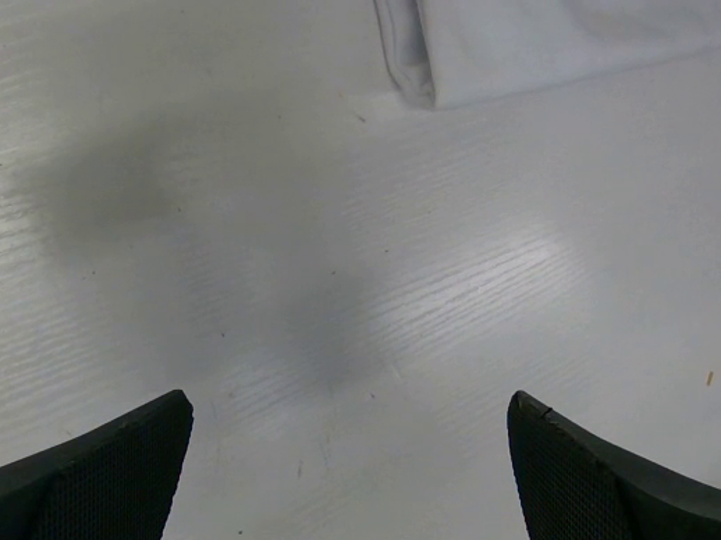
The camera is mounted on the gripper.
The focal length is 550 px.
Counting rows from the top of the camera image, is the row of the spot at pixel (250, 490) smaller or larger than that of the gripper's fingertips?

The row number is larger for the spot at pixel (250, 490).

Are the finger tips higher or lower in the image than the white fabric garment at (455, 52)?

In the image, the finger tips appear lower than the white fabric garment at (455, 52).

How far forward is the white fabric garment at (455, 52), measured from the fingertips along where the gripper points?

The approach depth from the fingertips to the white fabric garment is about 15.8 cm.

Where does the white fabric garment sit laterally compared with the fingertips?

Measured sideways from the fingers, the position of the white fabric garment is 4.2 cm to the right.

